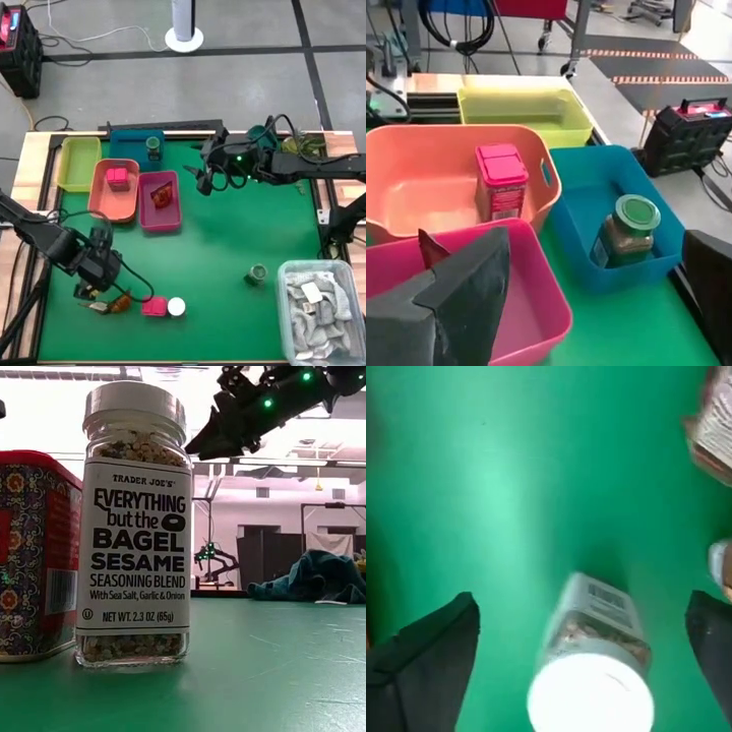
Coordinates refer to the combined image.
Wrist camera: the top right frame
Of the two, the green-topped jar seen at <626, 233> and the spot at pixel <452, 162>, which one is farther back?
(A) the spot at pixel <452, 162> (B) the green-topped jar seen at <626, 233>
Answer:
A
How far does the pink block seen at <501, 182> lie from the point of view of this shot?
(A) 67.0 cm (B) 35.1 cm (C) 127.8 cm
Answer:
B
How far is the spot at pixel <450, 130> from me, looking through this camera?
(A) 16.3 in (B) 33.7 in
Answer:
A
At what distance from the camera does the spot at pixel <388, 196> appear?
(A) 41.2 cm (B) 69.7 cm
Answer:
A
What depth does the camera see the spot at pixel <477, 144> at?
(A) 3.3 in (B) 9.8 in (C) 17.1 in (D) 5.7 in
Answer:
C
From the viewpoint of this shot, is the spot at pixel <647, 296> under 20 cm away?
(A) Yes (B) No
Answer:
B
